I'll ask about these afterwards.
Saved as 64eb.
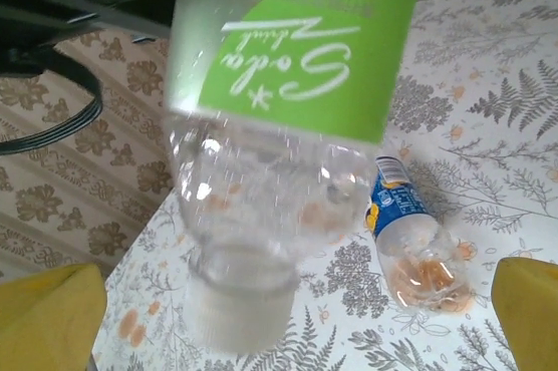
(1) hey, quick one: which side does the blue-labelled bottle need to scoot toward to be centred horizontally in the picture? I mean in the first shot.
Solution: left
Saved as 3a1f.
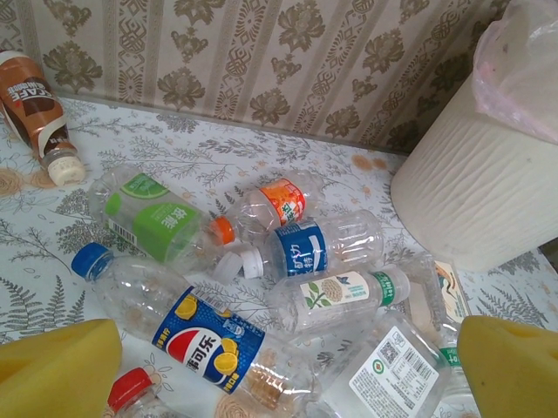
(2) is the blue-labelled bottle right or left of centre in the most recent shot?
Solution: left
